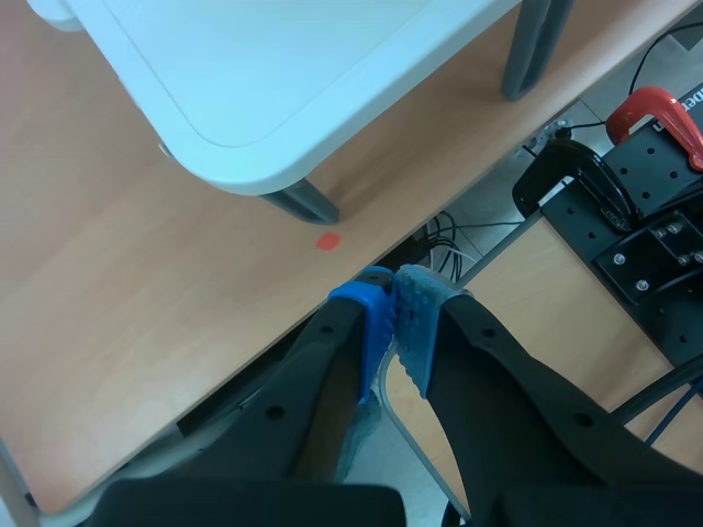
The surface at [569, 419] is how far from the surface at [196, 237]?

My estimate is 0.497 m.

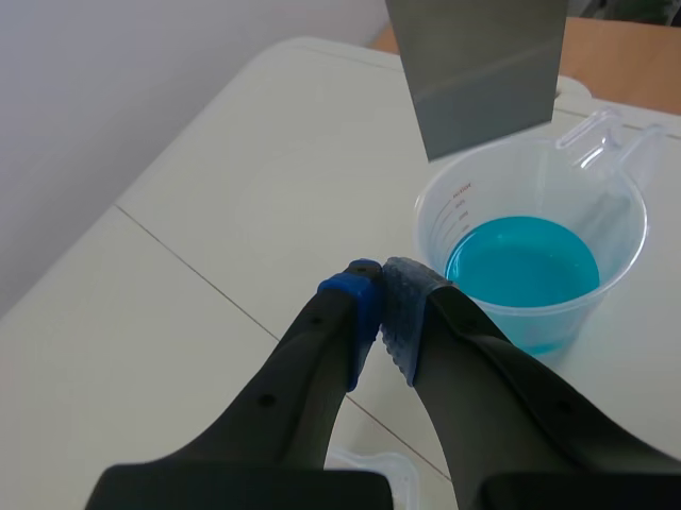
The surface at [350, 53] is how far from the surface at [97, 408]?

My estimate is 0.390 m.

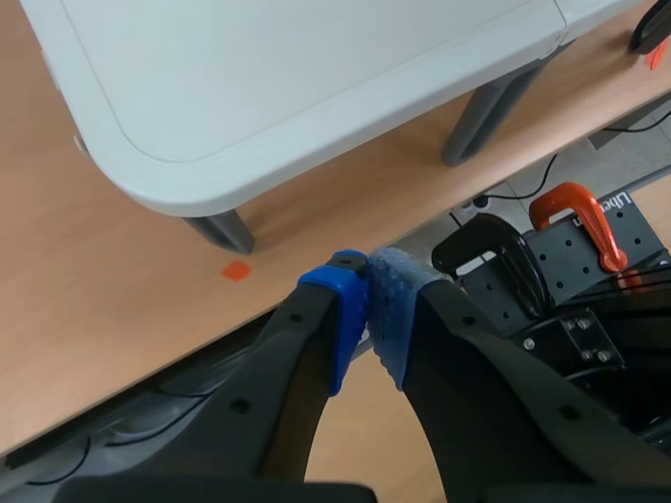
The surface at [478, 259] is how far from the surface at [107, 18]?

My estimate is 0.398 m.

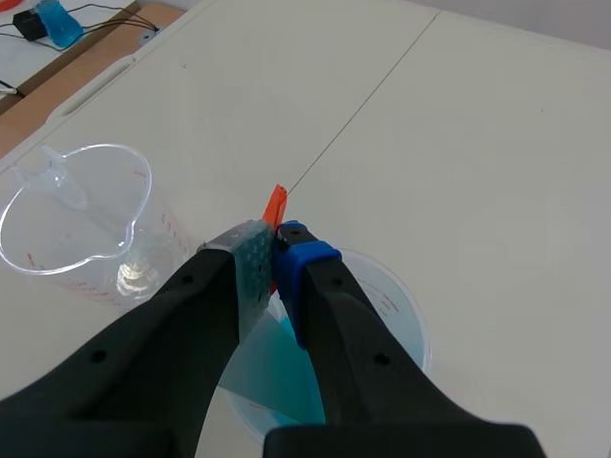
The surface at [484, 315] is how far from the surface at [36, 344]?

My estimate is 0.312 m.

